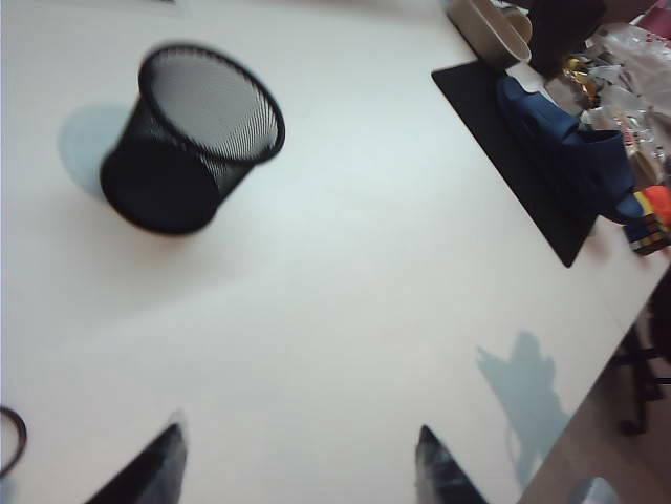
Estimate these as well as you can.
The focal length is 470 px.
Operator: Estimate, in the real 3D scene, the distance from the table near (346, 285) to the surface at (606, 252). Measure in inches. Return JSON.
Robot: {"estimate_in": 24.7}
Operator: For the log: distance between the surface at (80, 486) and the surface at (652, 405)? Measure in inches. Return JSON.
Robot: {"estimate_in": 112.8}
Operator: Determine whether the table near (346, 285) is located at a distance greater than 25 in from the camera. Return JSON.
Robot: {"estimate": false}
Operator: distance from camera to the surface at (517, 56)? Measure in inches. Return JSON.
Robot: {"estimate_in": 33.9}
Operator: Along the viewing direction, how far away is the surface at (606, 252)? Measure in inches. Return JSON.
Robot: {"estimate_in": 33.2}
